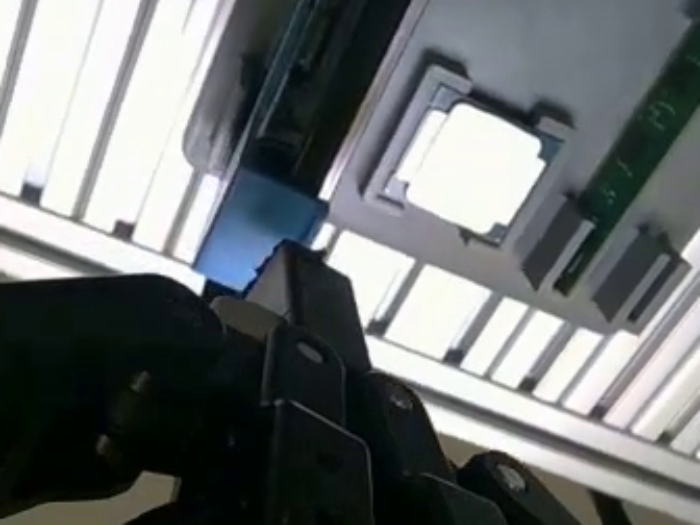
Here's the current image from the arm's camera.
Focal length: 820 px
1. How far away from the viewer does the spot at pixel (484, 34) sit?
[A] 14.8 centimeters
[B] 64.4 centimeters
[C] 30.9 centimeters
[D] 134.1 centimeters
[C] 30.9 centimeters
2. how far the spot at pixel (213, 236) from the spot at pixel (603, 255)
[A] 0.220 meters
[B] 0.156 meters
[A] 0.220 meters
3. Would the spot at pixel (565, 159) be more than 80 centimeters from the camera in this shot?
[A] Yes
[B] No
[B] No
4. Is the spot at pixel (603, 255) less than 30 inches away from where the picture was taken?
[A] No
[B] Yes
[B] Yes
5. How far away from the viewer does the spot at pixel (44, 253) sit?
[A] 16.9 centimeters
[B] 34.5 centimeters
[B] 34.5 centimeters
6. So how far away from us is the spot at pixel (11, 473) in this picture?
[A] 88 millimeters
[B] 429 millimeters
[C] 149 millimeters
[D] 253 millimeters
[A] 88 millimeters
